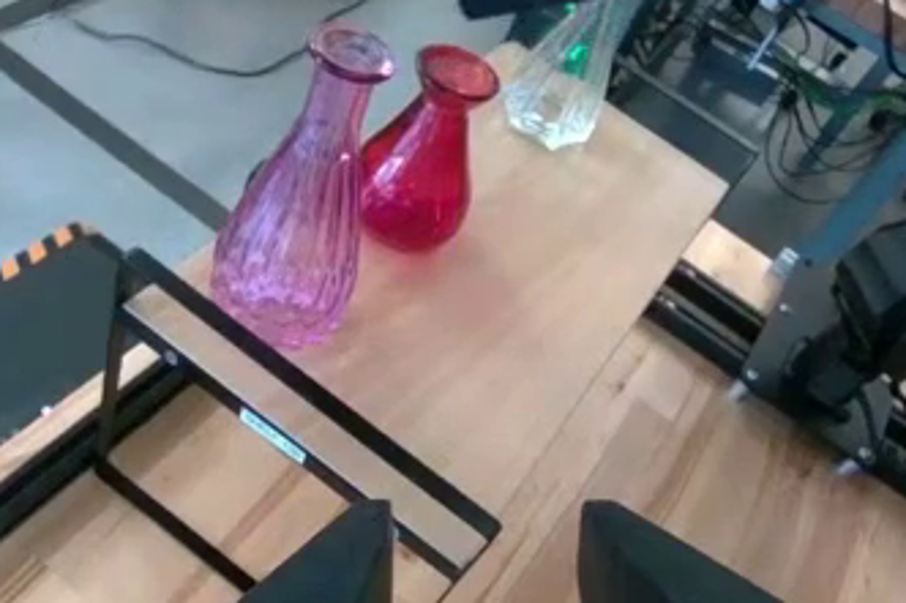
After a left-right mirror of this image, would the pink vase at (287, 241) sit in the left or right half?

right

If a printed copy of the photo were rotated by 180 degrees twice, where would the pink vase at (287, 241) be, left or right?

left

